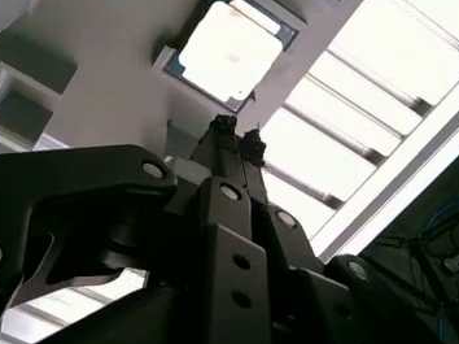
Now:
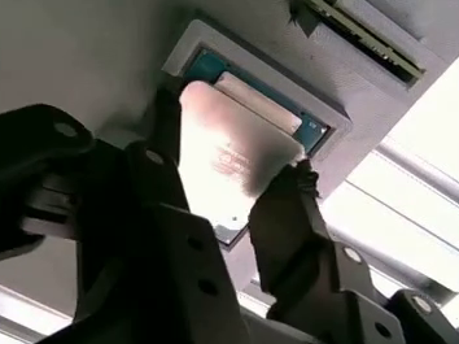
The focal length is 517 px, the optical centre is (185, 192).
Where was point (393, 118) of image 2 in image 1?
[334, 26]
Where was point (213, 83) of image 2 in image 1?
[228, 3]
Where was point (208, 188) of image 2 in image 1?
[222, 72]
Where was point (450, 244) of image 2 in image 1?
[379, 121]
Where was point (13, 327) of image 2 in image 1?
hidden
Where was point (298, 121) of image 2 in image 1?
[278, 27]
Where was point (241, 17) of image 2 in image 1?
out of view
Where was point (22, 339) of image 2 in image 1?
hidden
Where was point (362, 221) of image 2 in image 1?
[321, 103]
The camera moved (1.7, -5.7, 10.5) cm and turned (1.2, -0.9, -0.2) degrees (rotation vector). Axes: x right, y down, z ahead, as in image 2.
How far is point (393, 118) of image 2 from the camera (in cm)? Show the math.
In image 1: (334, 26)
Lens distortion: small
With the camera's turn undone = (334, 26) rotated by (-1.2, 0.9, 0.2) degrees = (342, 38)
Shift in y = 38 - 118 = -80 px
Pixels from centre = 38 - 192 = -154 px
Depth = (focal length · move down - pixels from centre · move ahead) / shift = (517 · (-5.7) - (-154) · 10.5) / (-80) = (-2946.9 - (-1617)) / (-80) = -1329.9 / (-80) = 16.6 cm
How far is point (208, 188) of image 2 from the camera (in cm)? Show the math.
In image 1: (222, 72)
Lens distortion: small
With the camera's turn undone = (222, 72) rotated by (-1.2, 0.9, 0.2) degrees = (230, 83)
Shift in y = 83 - 188 = -105 px
Pixels from centre = 83 - 192 = -109 px
Depth = (focal length · move down - pixels from centre · move ahead) / shift = (517 · (-5.7) - (-109) · 10.5) / (-105) = (-2946.9 - (-1144.5)) / (-105) = -1802.4 / (-105) = 17.2 cm
